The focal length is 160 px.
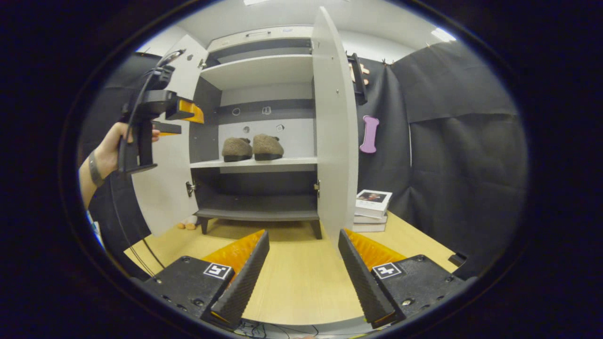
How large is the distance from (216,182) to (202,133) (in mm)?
272

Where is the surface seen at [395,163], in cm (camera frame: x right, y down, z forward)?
(68.8, -8.2, 96.0)

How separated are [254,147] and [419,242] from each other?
70.0cm

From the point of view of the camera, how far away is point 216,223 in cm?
55.3

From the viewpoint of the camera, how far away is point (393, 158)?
955 millimetres

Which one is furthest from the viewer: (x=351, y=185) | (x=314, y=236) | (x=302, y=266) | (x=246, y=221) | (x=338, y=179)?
(x=246, y=221)

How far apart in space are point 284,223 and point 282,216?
0.180 metres

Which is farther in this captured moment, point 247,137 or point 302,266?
point 247,137

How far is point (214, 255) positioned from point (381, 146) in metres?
1.106

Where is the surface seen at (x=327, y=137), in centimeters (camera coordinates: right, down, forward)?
(5.5, -8.9, 31.5)

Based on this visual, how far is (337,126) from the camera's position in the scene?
0.247 metres

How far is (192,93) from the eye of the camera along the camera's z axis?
381mm

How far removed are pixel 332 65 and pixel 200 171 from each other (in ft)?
1.943

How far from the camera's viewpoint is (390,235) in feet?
1.564

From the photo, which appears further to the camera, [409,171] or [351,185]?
[409,171]

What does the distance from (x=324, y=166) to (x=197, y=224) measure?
60.9 cm

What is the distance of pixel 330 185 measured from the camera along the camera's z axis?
1.020 ft

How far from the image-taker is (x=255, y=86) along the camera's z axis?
25.03 inches

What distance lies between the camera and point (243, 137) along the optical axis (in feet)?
2.257

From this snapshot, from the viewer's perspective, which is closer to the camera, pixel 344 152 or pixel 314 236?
pixel 344 152

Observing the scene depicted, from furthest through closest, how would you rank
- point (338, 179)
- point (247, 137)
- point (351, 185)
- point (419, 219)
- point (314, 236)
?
point (419, 219) → point (247, 137) → point (314, 236) → point (338, 179) → point (351, 185)

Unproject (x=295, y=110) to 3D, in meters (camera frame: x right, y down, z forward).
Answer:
(-0.033, -0.346, 0.672)

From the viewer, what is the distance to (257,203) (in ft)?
1.763
